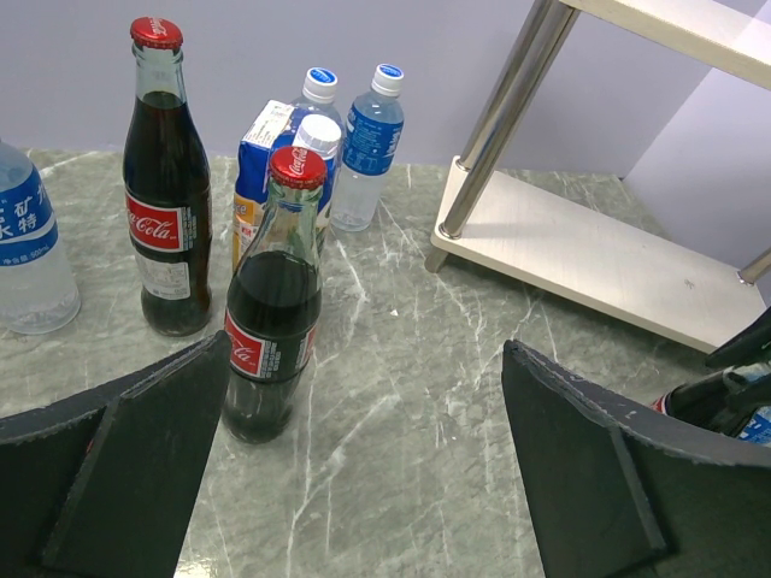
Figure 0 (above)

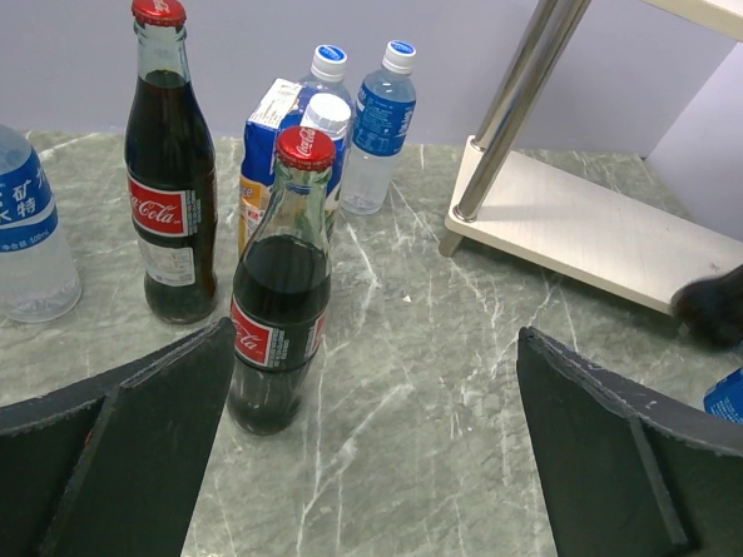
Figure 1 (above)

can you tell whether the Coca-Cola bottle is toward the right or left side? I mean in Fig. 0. left
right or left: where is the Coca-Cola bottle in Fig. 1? left
